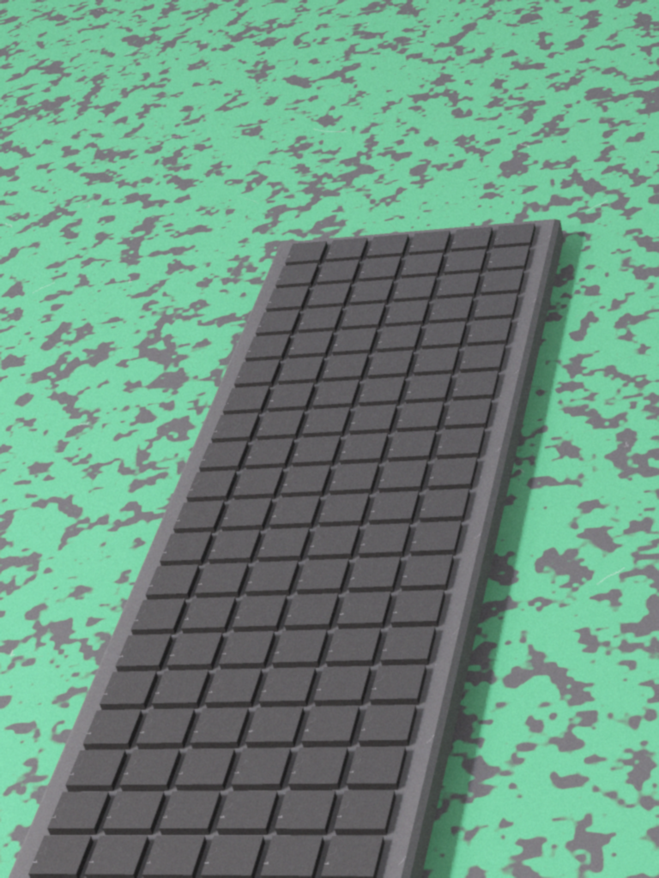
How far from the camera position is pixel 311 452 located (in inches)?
31.33

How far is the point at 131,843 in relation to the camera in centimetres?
64.2

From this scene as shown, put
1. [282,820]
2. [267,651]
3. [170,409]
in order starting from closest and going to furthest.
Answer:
1. [282,820]
2. [267,651]
3. [170,409]

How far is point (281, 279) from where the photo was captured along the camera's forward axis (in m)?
0.911

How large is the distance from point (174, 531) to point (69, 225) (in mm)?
306

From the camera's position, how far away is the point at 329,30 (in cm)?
116.6

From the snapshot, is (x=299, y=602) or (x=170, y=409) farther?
(x=170, y=409)

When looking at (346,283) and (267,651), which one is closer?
(267,651)

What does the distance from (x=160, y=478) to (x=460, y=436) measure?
0.129 metres

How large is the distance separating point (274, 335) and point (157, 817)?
0.906 feet

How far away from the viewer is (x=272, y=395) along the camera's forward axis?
0.835 metres

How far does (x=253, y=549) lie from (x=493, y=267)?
0.195 m

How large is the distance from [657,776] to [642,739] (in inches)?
0.69

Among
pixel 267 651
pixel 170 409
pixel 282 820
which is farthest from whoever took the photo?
pixel 170 409

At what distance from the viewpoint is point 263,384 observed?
2.775ft

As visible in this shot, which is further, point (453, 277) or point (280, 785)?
point (453, 277)

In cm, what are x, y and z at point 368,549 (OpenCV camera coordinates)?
(1.4, 3.9, 73.8)

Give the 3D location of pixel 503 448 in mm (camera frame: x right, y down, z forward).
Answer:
(65, 3, 777)

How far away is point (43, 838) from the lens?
0.652 m

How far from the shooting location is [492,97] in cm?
105.2

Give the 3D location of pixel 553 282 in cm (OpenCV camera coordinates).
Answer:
(9.6, -6.7, 88.7)

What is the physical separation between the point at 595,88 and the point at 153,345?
0.898ft

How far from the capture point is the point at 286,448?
2.632ft
